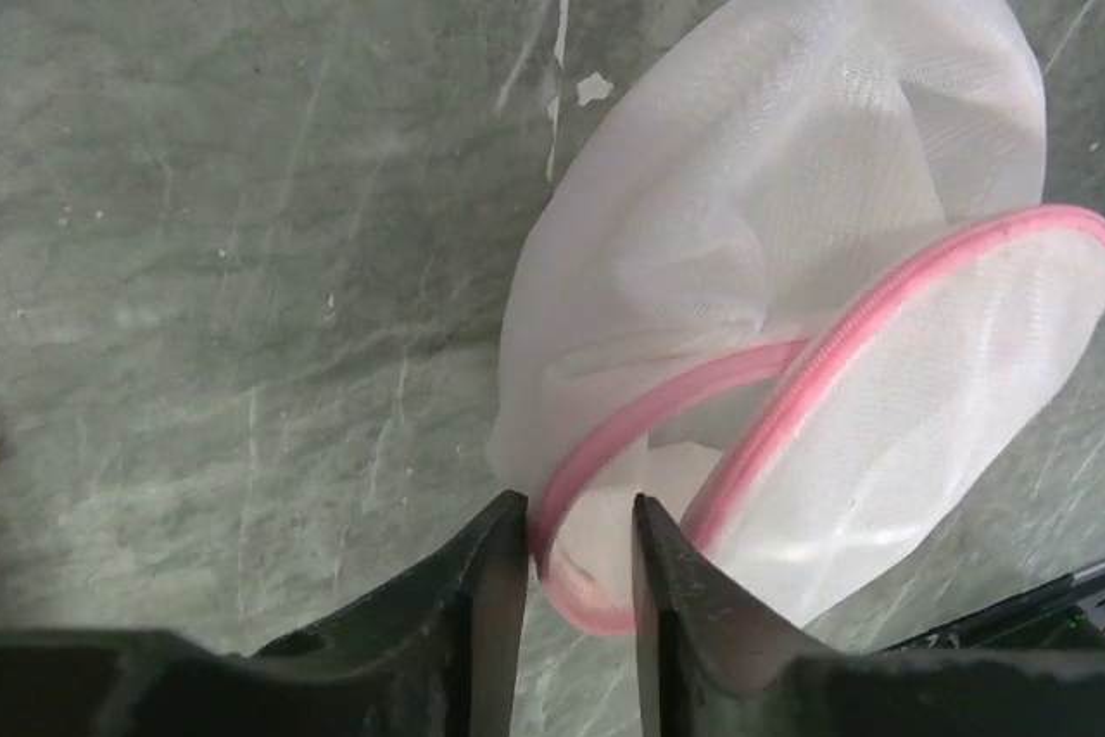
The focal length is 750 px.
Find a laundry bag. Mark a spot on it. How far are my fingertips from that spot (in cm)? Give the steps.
Where the fingertips would meet: pixel (578, 506), depth: about 14.9 cm
Laundry bag: pixel (807, 294), depth: about 15.1 cm
Ahead = object depth - fingertip depth = 15.1 - 14.9 = 0.2 cm
Right of the fingertips: about 4.6 cm
Down from the fingertips: about -4.3 cm
Distance = sqrt(ahead^2 + right^2 + down^2) = sqrt(0.2^2 + 4.6^2 + (-4.3)^2) = 6.3 cm
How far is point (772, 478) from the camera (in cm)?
14.1
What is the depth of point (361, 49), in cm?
13.9
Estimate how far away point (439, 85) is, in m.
0.149
